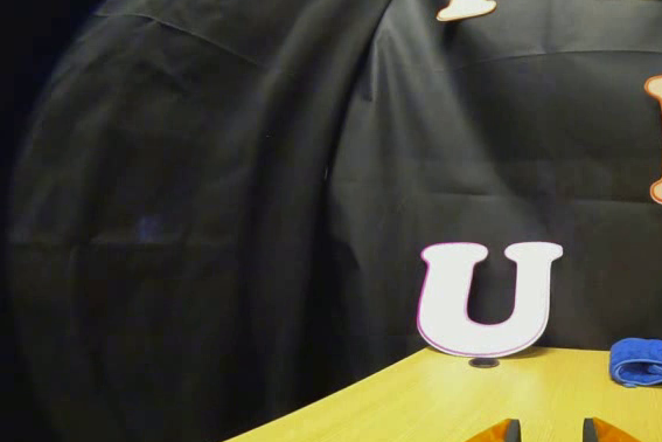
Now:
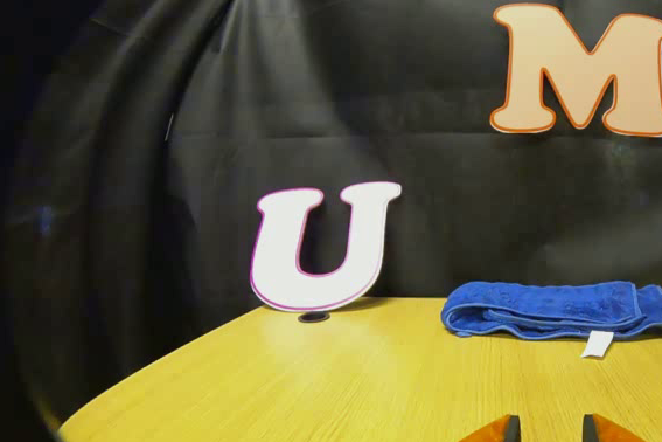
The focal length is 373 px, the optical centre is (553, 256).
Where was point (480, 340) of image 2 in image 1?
[644, 391]
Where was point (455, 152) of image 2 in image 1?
[614, 218]
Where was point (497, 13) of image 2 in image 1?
[648, 85]
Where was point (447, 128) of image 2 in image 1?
[607, 195]
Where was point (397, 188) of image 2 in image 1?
[559, 249]
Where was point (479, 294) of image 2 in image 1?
[640, 350]
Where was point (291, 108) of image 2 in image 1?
[451, 165]
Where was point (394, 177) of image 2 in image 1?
[555, 238]
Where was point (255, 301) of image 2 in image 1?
[422, 344]
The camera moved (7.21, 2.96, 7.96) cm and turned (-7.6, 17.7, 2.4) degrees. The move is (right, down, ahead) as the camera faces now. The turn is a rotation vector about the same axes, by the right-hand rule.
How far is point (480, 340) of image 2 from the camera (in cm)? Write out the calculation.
Match in image 1: (644, 391)
Lens distortion: too large to triangulate
Depth by eye ≈ 45.8 cm
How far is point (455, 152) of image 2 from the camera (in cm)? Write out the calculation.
Match in image 1: (614, 218)
Lens distortion: too large to triangulate
Depth by eye ≈ 63.1 cm
